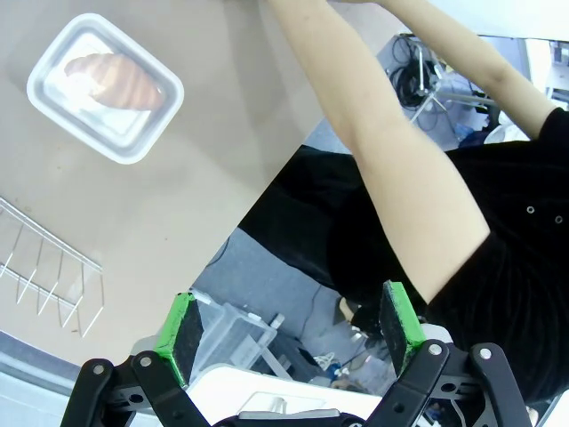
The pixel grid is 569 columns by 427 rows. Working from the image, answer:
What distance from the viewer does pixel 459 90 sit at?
7.693 feet

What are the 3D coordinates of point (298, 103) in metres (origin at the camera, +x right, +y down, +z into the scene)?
(0.025, -0.212, 0.556)

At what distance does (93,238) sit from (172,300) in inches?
7.30

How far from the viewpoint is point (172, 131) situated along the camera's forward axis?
450 mm

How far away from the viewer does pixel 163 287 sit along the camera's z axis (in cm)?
53.3

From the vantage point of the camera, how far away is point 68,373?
135.5 cm

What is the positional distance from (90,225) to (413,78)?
211.5 centimetres

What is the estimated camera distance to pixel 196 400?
0.681m

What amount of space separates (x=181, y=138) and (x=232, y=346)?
165.1 cm

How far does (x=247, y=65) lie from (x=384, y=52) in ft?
5.500

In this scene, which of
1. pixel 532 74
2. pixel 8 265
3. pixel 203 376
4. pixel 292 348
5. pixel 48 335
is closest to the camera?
pixel 8 265

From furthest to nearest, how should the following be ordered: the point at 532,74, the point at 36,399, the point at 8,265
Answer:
1. the point at 532,74
2. the point at 36,399
3. the point at 8,265

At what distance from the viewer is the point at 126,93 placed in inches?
14.07

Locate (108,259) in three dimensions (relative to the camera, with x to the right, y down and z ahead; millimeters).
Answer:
(-278, 59, 457)

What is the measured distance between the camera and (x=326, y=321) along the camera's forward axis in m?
2.406

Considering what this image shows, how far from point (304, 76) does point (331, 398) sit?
1.043 meters

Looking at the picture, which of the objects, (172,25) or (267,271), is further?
(267,271)

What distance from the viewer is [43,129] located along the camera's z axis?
339mm

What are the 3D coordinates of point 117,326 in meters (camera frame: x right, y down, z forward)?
(-0.296, 0.187, 0.502)

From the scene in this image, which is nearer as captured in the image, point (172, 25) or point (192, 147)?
point (172, 25)

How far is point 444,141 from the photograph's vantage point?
2445mm

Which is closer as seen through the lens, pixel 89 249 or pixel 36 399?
pixel 89 249

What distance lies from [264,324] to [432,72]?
2.033 m
